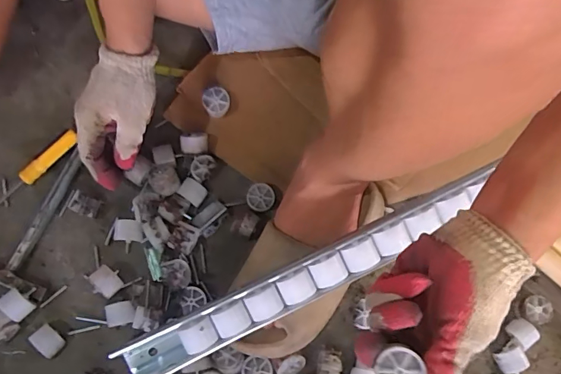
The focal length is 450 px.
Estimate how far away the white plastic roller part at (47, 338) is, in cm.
51.2
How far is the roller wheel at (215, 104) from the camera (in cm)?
57.4
